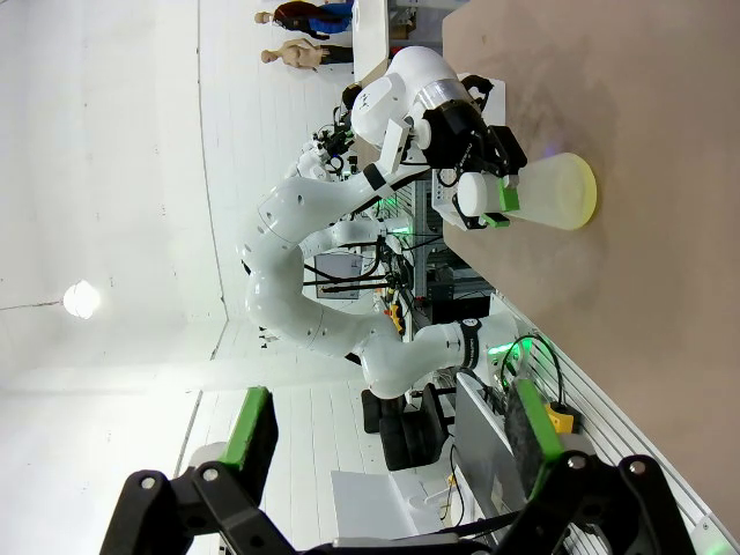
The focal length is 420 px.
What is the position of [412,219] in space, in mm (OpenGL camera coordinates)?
(192, 313, -2030)

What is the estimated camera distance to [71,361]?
4.032 meters

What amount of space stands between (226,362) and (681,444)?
4.447 m

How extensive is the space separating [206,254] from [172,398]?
1.867m

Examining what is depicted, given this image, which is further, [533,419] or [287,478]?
[287,478]

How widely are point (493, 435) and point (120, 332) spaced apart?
16.937 ft

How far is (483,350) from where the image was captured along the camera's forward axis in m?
0.976

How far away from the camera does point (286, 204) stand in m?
0.666

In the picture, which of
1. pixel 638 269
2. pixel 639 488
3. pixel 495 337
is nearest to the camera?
pixel 639 488

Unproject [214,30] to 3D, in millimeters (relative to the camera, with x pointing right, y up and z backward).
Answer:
(-1732, 2763, -3790)

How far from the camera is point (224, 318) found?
5143 millimetres

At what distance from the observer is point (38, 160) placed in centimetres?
386.1

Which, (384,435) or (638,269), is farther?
(384,435)

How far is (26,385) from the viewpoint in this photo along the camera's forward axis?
136.19 inches

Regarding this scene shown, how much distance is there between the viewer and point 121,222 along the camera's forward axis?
4.434m

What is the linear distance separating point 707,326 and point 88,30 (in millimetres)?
5636

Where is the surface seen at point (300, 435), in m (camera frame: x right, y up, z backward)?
(-0.603, -1.259, -3.294)

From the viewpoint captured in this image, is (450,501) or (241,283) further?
(241,283)

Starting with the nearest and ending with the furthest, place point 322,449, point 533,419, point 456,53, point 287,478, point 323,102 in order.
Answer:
point 533,419, point 456,53, point 287,478, point 322,449, point 323,102

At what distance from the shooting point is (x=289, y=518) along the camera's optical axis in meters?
2.475

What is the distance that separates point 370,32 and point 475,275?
141.4cm

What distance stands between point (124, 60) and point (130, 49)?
0.486 feet

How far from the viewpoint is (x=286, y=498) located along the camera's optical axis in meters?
2.640
